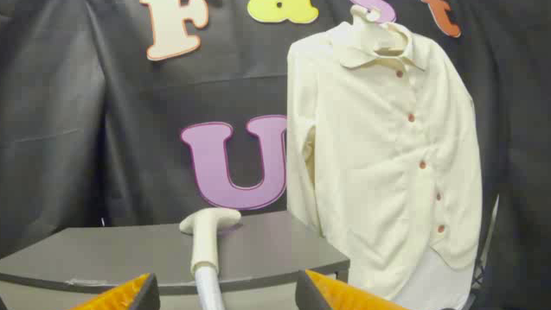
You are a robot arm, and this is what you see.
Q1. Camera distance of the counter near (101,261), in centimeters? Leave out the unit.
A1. 31.9

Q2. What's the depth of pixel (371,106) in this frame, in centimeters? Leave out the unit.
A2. 47.6

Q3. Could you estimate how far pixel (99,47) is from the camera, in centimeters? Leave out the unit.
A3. 65.9

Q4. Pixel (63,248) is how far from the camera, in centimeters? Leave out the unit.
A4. 35.5

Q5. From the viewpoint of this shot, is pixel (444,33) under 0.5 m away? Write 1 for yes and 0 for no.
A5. 0

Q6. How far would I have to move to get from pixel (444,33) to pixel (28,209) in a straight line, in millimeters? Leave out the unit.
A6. 1550

